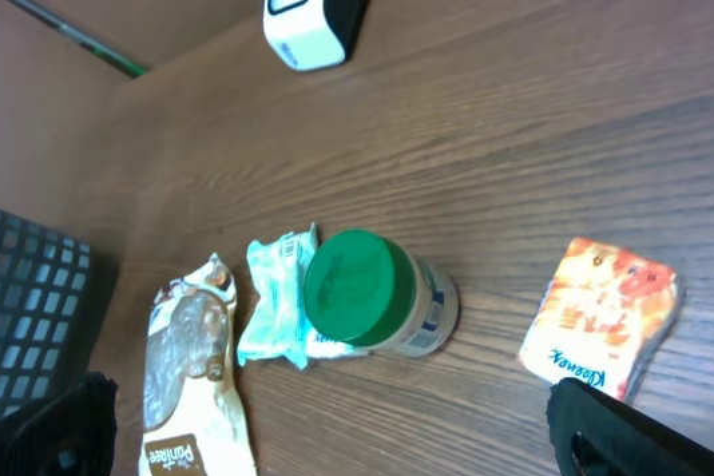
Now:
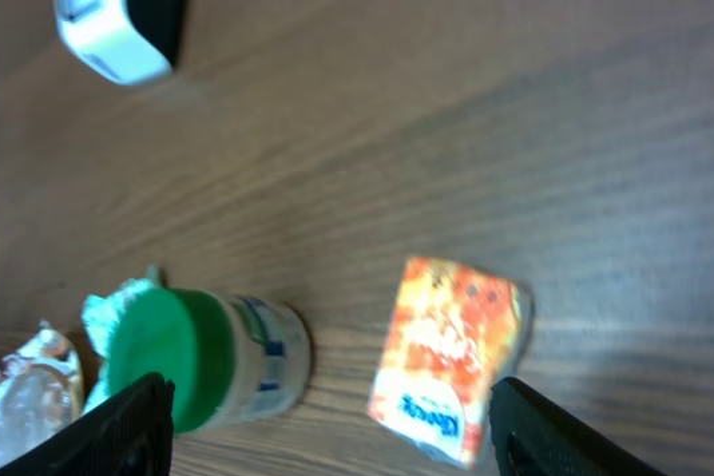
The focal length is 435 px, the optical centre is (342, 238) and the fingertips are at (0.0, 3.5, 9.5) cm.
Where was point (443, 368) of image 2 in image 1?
[595, 331]
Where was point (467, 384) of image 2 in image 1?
[618, 345]
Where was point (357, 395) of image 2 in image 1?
[497, 350]
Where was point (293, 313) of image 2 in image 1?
[447, 276]
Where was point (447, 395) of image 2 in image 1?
[597, 352]
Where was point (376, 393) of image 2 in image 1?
[526, 344]
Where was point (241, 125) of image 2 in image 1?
[408, 114]
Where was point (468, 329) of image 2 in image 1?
[625, 301]
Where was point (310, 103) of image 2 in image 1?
[480, 102]
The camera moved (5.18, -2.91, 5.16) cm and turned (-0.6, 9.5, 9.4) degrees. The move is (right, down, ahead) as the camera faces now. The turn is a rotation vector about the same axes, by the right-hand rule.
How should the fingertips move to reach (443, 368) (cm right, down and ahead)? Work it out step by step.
Match in image 1: (595, 331)
Lens distortion: small
Corrected for the turn = (595, 331) rotated by (0.6, -9.5, -9.4) degrees = (516, 286)
Parallax in y = 286 − 368 = -82 px
Pixels from centre = 286 − 238 = 48 px
Depth = (focal length × move down − pixels from centre × move ahead) ÷ parallax = (435 × (-2.91) − 48 × 5.16) ÷ (-82) = (-1265.85 − 247.68) ÷ (-82) = -1513.53 ÷ (-82) = 18.5 cm
Right of the camera = (x − centre x) × depth ÷ focal length = (443 − 342) × 18.5 ÷ 435 = 4.3 cm
Down from the camera = (y − centre y) × depth ÷ focal length = (368 − 238) × 18.5 ÷ 435 = 5.5 cm
From the fingertips = (right, down, depth) − fingertips = (4.3, 5.5, 18.5) − (0.0, 3.5, 9.5) = (4.3, 2.0, 9.0) cm
Between the fingers? no
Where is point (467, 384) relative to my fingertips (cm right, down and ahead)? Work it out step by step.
Match in image 1: (618, 345)
Lens distortion: small
Corrected for the turn = (618, 345) rotated by (0.6, -9.5, -9.4) degrees = (537, 294)
Parallax in y = 294 − 384 = -90 px
Pixels from centre = 294 − 238 = 56 px
Depth = (focal length × move down − pixels from centre × move ahead) ÷ parallax = (435 × (-2.91) − 56 × 5.16) ÷ (-90) = (-1265.85 − 288.96) ÷ (-90) = -1554.81 ÷ (-90) = 17.3 cm
Right of the camera = (x − centre x) × depth ÷ focal length = (467 − 342) × 17.3 ÷ 435 = 5.0 cm
Down from the camera = (y − centre y) × depth ÷ focal length = (384 − 238) × 17.3 ÷ 435 = 5.8 cm
From the fingertips = (right, down, depth) − fingertips = (5.0, 5.8, 17.3) − (0.0, 3.5, 9.5) = (5.0, 2.3, 7.8) cm
Between the fingers? no
